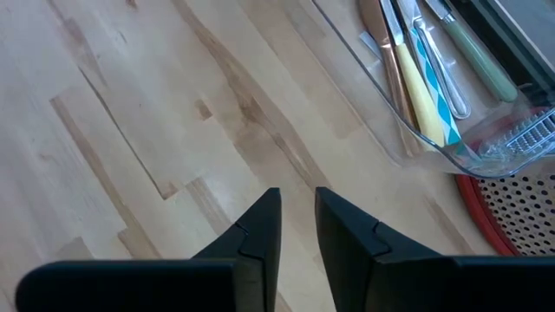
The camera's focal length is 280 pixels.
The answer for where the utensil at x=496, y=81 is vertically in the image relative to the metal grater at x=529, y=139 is up.
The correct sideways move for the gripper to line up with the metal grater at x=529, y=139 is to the right.
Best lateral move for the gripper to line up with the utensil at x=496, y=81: right.
